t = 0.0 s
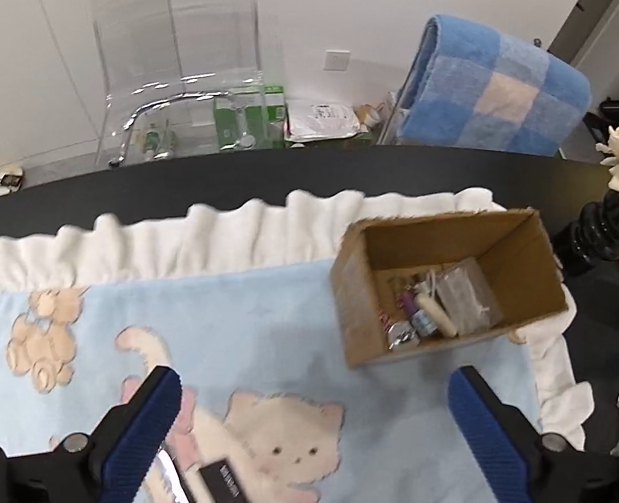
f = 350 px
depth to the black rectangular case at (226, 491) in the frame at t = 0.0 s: 0.253 m.
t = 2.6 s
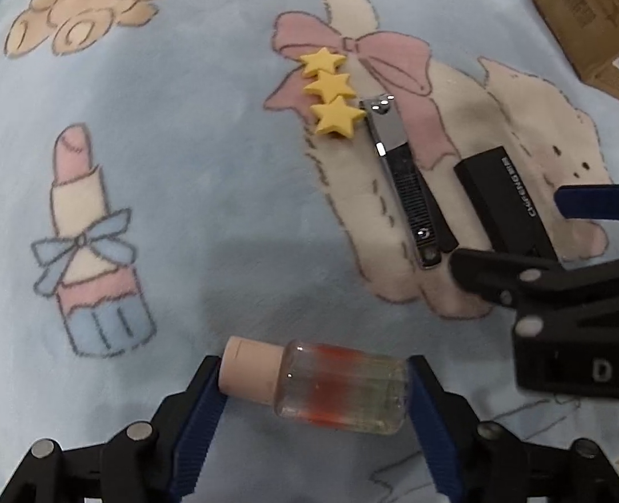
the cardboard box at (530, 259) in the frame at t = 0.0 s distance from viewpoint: 0.281 m.
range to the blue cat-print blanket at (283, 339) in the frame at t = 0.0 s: 0.325 m.
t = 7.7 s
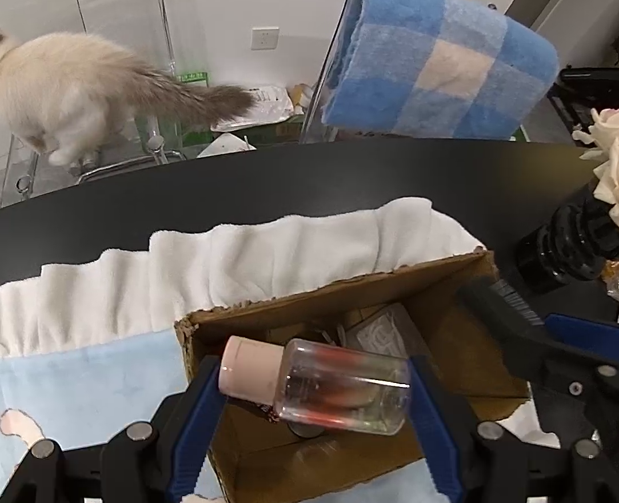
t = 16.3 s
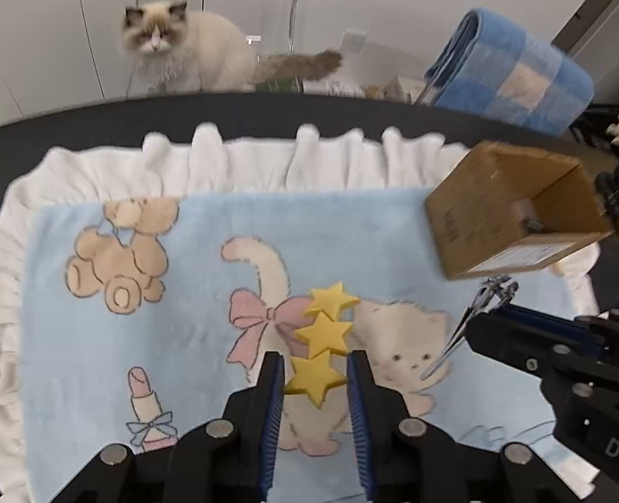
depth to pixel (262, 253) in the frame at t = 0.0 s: 0.360 m.
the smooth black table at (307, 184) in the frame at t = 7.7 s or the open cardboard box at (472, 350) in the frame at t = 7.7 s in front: The open cardboard box.
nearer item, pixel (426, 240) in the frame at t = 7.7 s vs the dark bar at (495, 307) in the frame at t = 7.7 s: The dark bar at (495, 307) in the frame at t = 7.7 s.
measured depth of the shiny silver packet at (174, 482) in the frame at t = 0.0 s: 0.255 m.
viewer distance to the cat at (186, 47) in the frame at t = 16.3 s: 0.541 m.
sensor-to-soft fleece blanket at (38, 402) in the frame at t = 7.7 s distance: 0.212 m.
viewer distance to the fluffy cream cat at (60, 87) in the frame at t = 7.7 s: 0.410 m.
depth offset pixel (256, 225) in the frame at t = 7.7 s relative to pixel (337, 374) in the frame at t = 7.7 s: 0.213 m.
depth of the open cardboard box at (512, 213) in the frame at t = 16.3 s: 0.252 m.
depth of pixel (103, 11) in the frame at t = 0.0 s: 0.575 m.
